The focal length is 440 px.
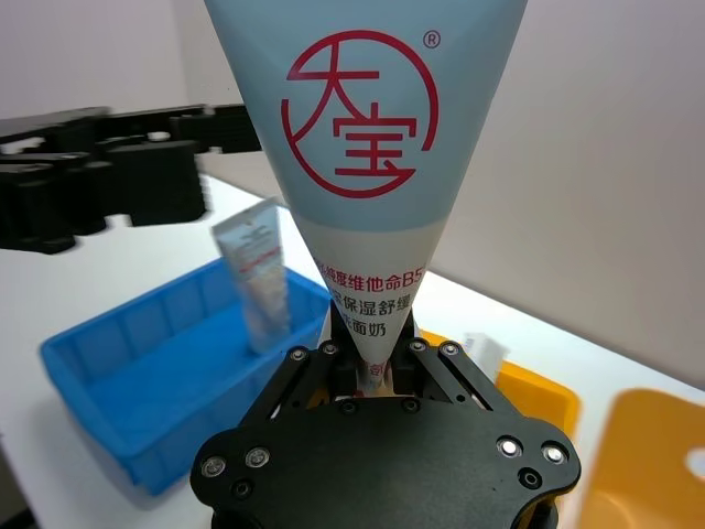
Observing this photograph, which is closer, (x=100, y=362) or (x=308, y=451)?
(x=308, y=451)

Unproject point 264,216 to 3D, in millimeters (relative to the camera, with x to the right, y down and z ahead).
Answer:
(-85, -46, 416)

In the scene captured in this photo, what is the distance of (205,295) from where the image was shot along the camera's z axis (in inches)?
20.64

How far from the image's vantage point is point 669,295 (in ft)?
1.45

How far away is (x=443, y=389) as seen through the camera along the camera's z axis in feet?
0.46

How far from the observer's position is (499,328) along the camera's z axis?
534 millimetres

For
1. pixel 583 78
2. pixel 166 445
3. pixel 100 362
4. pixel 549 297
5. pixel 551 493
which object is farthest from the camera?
pixel 549 297

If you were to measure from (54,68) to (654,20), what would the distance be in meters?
0.84

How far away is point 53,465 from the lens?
377 mm

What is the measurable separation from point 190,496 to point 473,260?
0.42 meters

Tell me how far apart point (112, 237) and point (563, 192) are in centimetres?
68.3

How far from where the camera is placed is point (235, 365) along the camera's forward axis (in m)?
0.47

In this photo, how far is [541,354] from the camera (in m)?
0.50

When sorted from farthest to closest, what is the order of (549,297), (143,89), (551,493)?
(143,89) → (549,297) → (551,493)

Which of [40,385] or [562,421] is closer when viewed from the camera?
[562,421]

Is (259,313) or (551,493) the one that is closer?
(551,493)

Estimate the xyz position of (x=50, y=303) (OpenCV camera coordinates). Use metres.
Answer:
(-0.402, 0.052, 0.569)

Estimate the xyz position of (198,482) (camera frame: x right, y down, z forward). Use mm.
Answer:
(-37, 53, 104)

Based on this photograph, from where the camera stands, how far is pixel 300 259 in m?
0.67

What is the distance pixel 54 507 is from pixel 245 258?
9.95 inches

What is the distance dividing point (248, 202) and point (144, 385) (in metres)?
0.47

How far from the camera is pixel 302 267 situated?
2.123 feet

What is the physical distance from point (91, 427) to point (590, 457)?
42.0 cm
